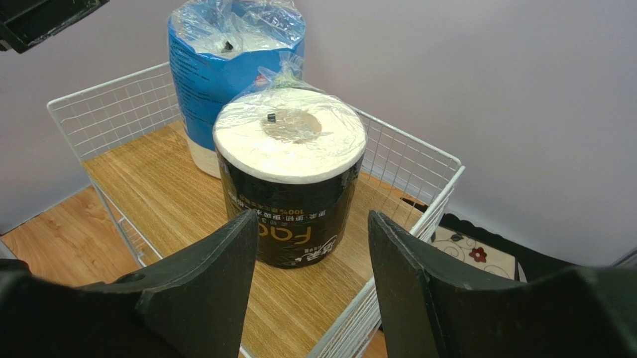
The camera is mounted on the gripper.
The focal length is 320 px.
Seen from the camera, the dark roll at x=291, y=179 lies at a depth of 18.4 cm.
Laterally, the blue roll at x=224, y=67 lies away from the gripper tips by 6.3 cm left.
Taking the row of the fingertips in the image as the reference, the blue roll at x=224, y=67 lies above it.
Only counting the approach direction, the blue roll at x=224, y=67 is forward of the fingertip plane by 12.3 cm.
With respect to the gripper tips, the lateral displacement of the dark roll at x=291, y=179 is 1.2 cm left.
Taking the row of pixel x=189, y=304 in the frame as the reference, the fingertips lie above it.
